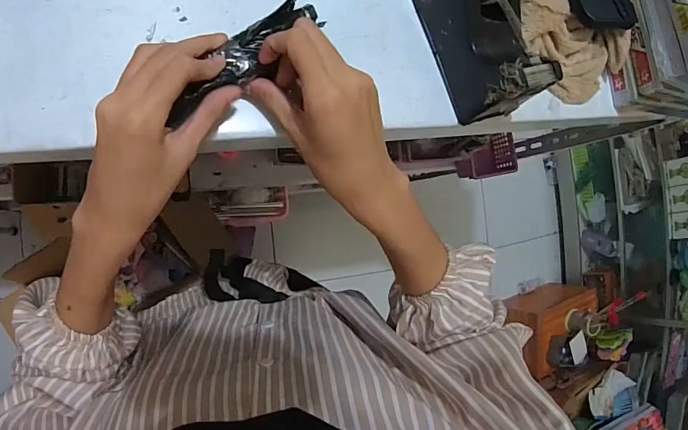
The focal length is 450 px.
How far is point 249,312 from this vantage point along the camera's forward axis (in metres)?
0.47

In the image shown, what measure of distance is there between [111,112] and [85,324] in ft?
0.53

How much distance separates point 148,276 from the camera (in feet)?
3.54

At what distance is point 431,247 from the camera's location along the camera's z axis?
324 millimetres

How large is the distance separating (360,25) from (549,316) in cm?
142.5

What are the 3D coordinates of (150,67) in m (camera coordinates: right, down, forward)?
(-0.104, -0.080, 0.217)

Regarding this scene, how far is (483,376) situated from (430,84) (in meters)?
0.22

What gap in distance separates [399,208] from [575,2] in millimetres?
254

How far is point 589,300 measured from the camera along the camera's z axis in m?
1.55

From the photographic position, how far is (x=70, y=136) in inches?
9.64

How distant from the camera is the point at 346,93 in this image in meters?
0.24

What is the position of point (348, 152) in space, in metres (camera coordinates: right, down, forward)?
(0.003, -0.036, 0.260)

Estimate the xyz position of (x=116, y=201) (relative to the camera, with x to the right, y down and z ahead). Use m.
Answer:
(-0.123, -0.005, 0.222)

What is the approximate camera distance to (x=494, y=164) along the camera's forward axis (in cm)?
89.9

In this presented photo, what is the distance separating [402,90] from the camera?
31.9cm

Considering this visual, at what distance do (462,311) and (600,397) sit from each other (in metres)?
1.28

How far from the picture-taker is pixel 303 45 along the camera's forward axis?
0.767 ft

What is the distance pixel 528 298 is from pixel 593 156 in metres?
0.58
